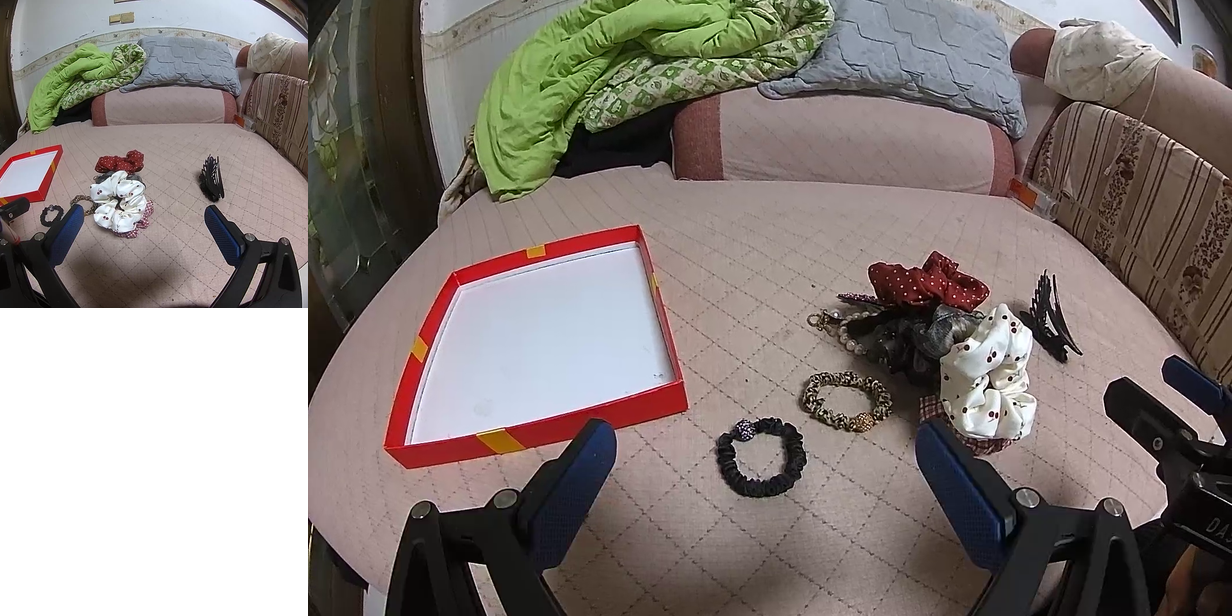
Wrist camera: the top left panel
[request] please estimate depth for the red dotted scrunchie near (121, 162)
Options: 7.0 inches | 10.1 inches | 21.4 inches | 14.7 inches
[reply] 10.1 inches
[request] How much distance separates the camera from the surface at (112, 246)?
Options: 13.4 inches | 7.2 inches | 3.9 inches
[reply] 7.2 inches
[request] I need to know if the surface at (52, 103) is closer than 40 inches to the camera.
Options: No | Yes
[reply] Yes
[request] is the camera less than 9 inches away from the surface at (187, 188)
Options: No | Yes
[reply] No
[request] Camera-to-surface at (231, 164) range?
Options: 51.6 inches | 14.8 inches | 96.4 inches | 27.7 inches
[reply] 14.8 inches
